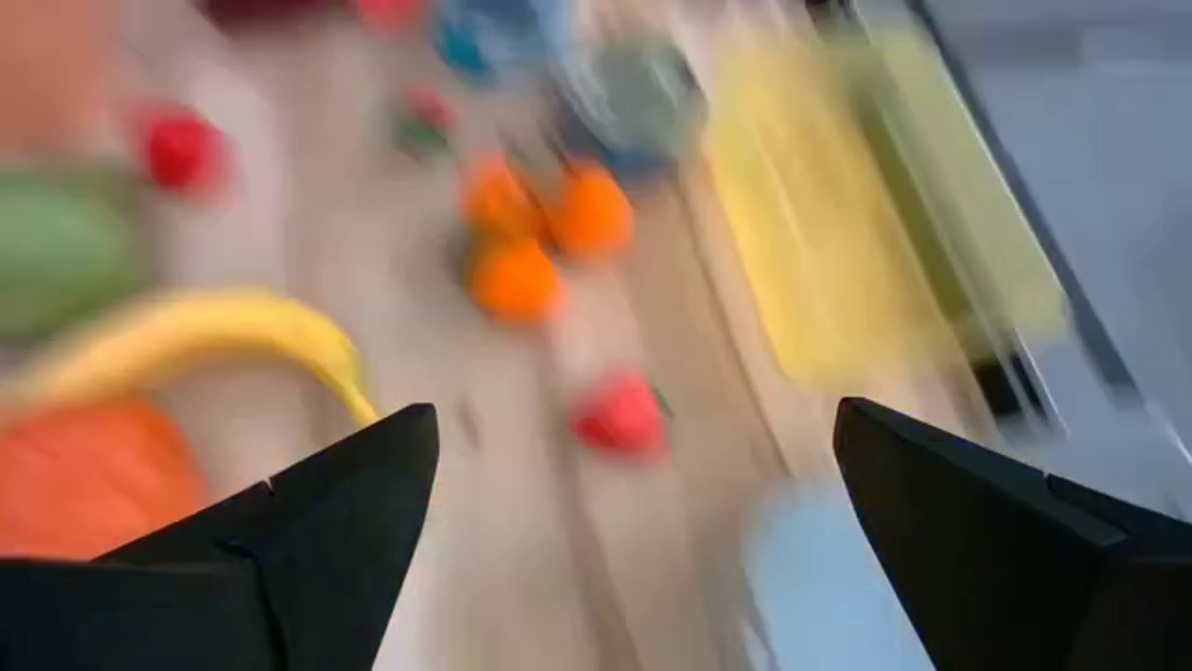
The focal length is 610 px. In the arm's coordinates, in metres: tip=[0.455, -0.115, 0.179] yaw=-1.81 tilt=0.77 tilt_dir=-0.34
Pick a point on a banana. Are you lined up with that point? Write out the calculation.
Banana: pixel (176, 327)
Going straight down, the gripper lands at: (580, 532)
Offset right in the image ~ -0.179 m
Offset up in the image ~ 0.078 m
Image right, in the arm's axes = (cos(yaw), sin(yaw)) = (cos(-1.81), sin(-1.81)) = (-0.237, -0.972)
Image up, in the arm's axes = (-sin(yaw), cos(yaw)) = (0.972, -0.237)
Move = offset right * image right + offset up * image up = -0.179 * (-0.237, -0.972) + 0.078 * (0.972, -0.237) = (0.118, 0.156) m
Target = tip + move = (0.455, -0.115) + (0.118, 0.156) = (0.573, 0.041) m
Distance to move = sqrt(0.118**2 + 0.156**2) = 0.196 m
Lined up (within 0.02 m)? 0.196 >= 0.02, so no
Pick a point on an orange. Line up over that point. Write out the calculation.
Orange: pixel (514, 287)
Going straight down, the gripper lands at: (580, 532)
Offset right in the image ~ -0.035 m
Offset up in the image ~ 0.108 m
Image right, in the arm's axes = (cos(yaw), sin(yaw)) = (cos(-1.81), sin(-1.81)) = (-0.237, -0.972)
Image up, in the arm's axes = (-sin(yaw), cos(yaw)) = (0.972, -0.237)
Move = offset right * image right + offset up * image up = -0.035 * (-0.237, -0.972) + 0.108 * (0.972, -0.237) = (0.113, 0.008) m
Target = tip + move = (0.455, -0.115) + (0.113, 0.008) = (0.568, -0.107) m
Distance to move = sqrt(0.113**2 + 0.008**2) = 0.113 m
Already lined up (within 0.02 m)? 0.113 >= 0.02, so no
